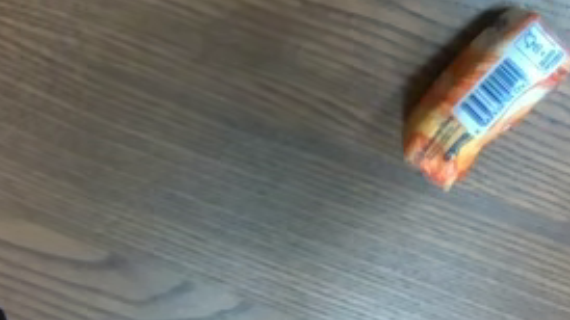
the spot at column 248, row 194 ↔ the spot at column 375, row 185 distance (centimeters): 6.1
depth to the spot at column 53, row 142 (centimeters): 33.9
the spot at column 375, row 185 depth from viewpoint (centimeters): 31.7
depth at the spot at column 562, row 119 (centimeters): 29.3
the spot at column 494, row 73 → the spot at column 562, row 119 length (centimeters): 7.1
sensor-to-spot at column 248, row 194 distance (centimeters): 32.9
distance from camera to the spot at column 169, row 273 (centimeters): 34.8
